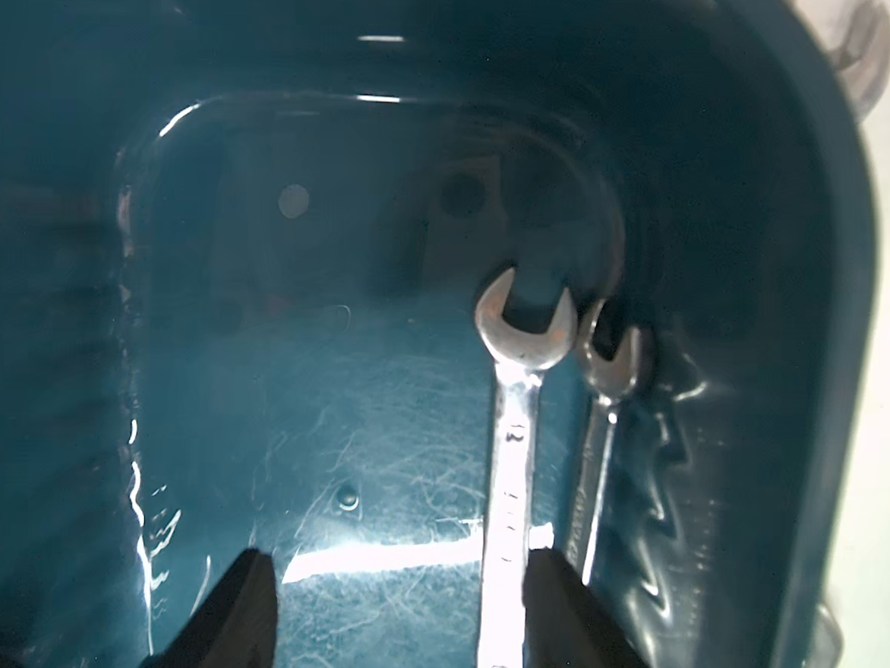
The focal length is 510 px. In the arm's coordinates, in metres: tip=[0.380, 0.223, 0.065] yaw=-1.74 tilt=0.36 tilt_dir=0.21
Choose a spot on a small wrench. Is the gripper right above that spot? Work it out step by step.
Small wrench: pixel (522, 351)
Going straight down, the gripper lands at: (419, 451)
Gap right in the picture: about 0.028 m
Gap up in the picture: about 0.028 m
Picture right, in the arm's axes = (cos(yaw), sin(yaw)) = (cos(-1.74), sin(-1.74)) = (-0.168, -0.986)
Picture up, in the arm's axes = (-sin(yaw), cos(yaw)) = (0.986, -0.168)
Move = gap right * picture right + gap up * picture up = 0.028 * (-0.168, -0.986) + 0.028 * (0.986, -0.168) = (0.023, -0.032) m
Goal = tip + move = (0.380, 0.223) + (0.023, -0.032) = (0.403, 0.191) m
Distance to move = sqrt(0.023^2 + (-0.032)^2) = 0.039 m
Lined up (within 0.02 m)? 0.039 >= 0.02, so no
